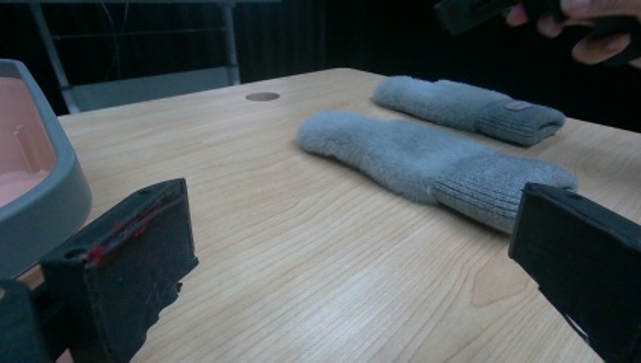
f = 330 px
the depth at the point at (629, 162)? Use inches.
12.0 in.
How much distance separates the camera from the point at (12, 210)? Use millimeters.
78 mm.
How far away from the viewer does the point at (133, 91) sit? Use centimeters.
115.8 cm.
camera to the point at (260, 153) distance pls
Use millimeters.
315 mm.
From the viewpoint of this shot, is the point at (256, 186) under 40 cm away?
Yes.
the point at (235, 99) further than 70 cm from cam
No.
